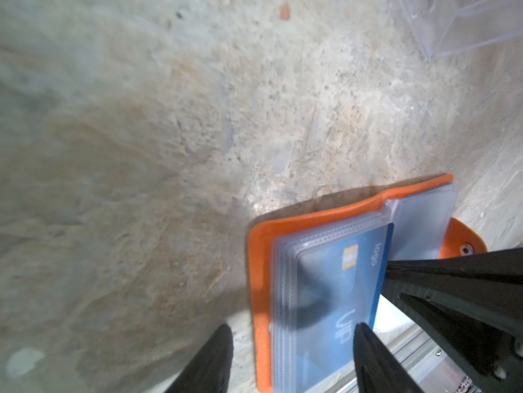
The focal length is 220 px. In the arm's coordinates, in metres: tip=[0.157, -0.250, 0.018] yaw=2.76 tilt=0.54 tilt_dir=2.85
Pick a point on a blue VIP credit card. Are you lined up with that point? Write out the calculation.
Blue VIP credit card: at (339, 269)
Going straight down, the gripper lands at: (283, 325)
Error right in the picture ≈ 0.029 m
Error up in the picture ≈ 0.020 m
Picture right, in the arm's axes = (cos(yaw), sin(yaw)) = (cos(2.76), sin(2.76)) = (-0.928, 0.372)
Picture up, in the arm's axes = (-sin(yaw), cos(yaw)) = (-0.372, -0.928)
Move = error right × picture right + error up × picture up = 0.029 × (-0.928, 0.372) + 0.020 × (-0.372, -0.928) = (-0.034, -0.008) m
Goal = tip + move = (0.157, -0.250) + (-0.034, -0.008) = (0.123, -0.258) m
Distance to move = √((-0.034)² + (-0.008)²) = 0.035 m
Lined up (within 0.02 m)? 0.035 ≥ 0.02, so no
